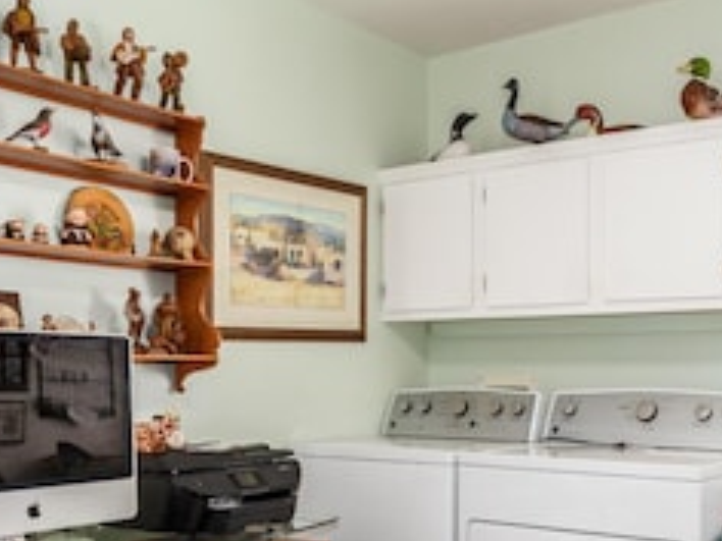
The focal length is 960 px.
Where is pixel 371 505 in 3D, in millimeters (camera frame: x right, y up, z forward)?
(38, -754, 2978)

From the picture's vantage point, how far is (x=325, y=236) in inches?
138

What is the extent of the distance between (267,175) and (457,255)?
2.39 feet

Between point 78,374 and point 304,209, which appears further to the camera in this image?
point 304,209

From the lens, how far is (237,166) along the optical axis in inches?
126

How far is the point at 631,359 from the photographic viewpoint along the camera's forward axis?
3.28 metres

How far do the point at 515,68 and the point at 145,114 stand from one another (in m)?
1.55

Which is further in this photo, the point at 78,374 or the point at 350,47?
the point at 350,47

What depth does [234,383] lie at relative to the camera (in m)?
3.13

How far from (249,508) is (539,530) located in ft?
2.71

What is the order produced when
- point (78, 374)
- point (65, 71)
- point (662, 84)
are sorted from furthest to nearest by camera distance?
point (662, 84) > point (65, 71) > point (78, 374)

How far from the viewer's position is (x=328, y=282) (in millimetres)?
3493

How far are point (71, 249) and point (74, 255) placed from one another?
19mm

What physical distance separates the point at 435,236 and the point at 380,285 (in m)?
0.31

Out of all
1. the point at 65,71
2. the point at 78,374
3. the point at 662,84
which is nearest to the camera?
the point at 78,374

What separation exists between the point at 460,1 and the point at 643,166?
2.98 ft

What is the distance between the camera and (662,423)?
2.99 meters

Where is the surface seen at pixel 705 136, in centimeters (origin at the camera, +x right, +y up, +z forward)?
(105, 40, 292)

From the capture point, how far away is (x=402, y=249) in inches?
144

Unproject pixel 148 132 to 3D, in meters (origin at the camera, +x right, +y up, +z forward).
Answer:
(-0.61, 0.39, 2.95)

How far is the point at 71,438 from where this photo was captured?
223cm

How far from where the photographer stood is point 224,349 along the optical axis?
3.12 m
